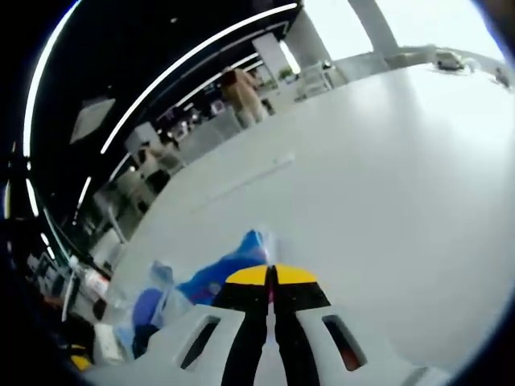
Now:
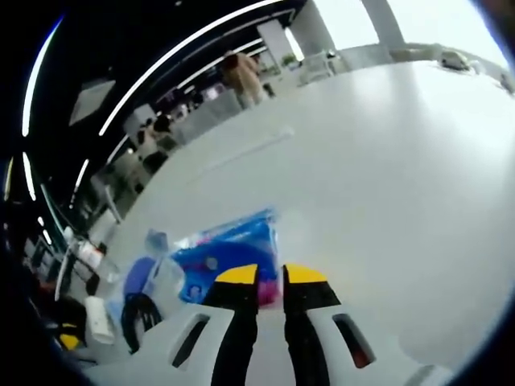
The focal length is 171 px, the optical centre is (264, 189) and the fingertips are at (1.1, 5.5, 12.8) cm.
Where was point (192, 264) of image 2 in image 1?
[197, 293]
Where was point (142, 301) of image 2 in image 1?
[152, 331]
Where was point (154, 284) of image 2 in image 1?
[163, 316]
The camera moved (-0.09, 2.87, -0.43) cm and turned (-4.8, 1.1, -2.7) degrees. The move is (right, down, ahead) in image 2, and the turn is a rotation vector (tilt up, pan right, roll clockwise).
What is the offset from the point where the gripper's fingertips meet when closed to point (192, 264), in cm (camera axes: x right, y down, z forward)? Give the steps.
In image 1: (197, 293)
Lens distortion: too large to triangulate
Estimated depth ≈ 17.0 cm
Right of the camera ≈ -8.2 cm
Down from the camera ≈ 8.7 cm
From the fingertips = (right, down, depth) - fingertips = (-8.2, 8.7, 17.0) - (1.1, 5.5, 12.8) = (-9.3, 3.2, 4.2) cm
If I closed now, would that point be between the fingertips? no
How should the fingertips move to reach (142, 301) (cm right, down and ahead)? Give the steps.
In image 1: (152, 331)
Lens distortion: too large to triangulate
Estimated depth ≈ 15.2 cm
Right of the camera ≈ -16.9 cm
Down from the camera ≈ 15.7 cm
From the fingertips = (right, down, depth) - fingertips = (-16.9, 15.7, 15.2) - (1.1, 5.5, 12.8) = (-18.0, 10.2, 2.4) cm
If I closed now, would that point be between the fingertips? no
